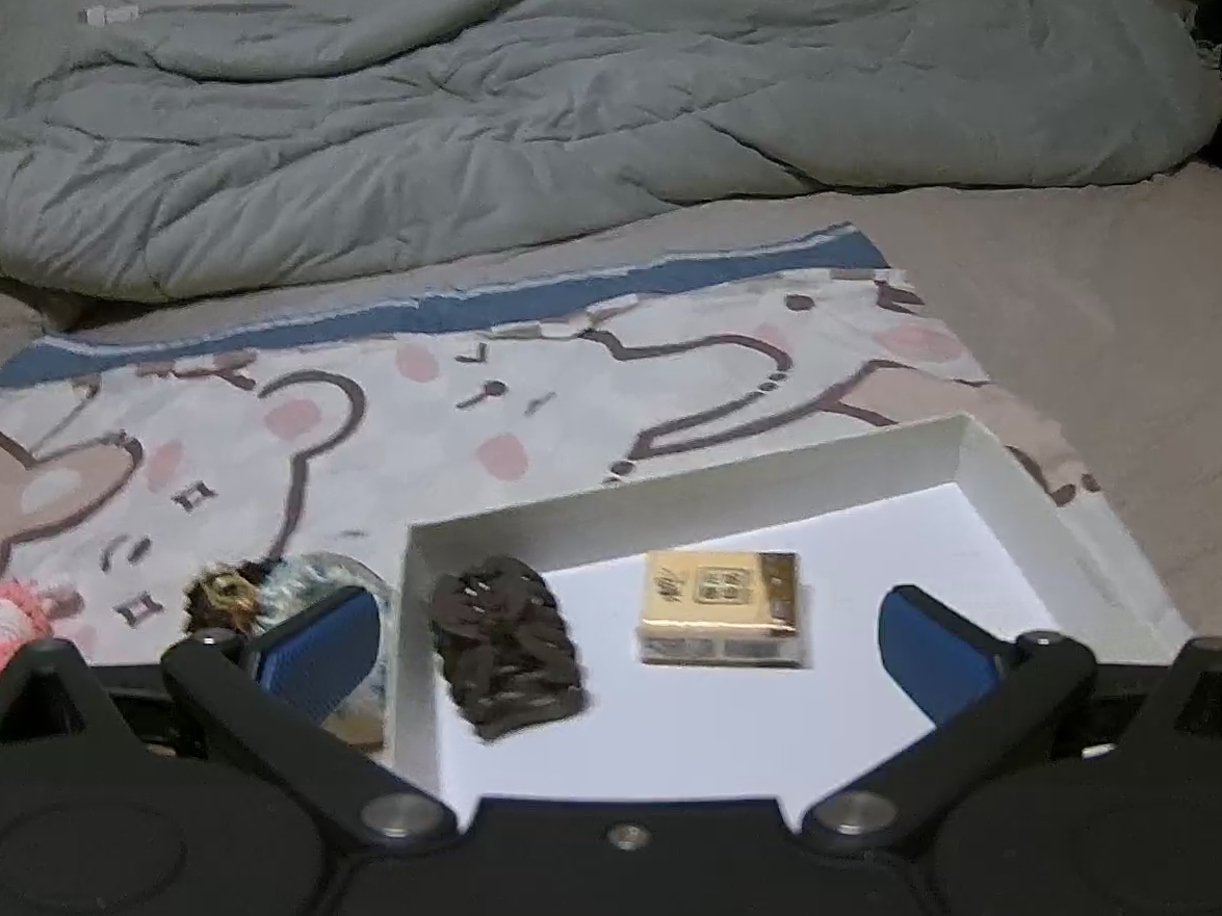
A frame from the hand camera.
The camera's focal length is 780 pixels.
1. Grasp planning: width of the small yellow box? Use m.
0.072 m.
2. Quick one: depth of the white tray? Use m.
0.423 m.
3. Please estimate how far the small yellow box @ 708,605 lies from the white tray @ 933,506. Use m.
0.161 m.
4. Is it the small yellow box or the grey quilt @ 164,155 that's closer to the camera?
The small yellow box.
